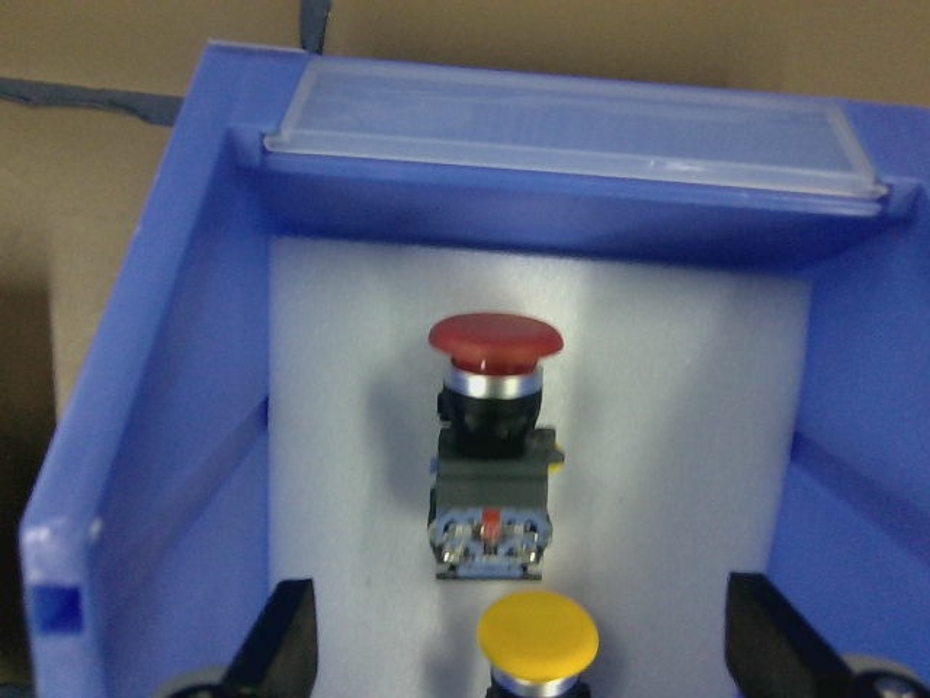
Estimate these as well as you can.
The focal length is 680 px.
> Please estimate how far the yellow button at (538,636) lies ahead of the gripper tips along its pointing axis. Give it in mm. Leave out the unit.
52
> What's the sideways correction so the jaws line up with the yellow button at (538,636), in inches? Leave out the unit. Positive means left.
-0.4
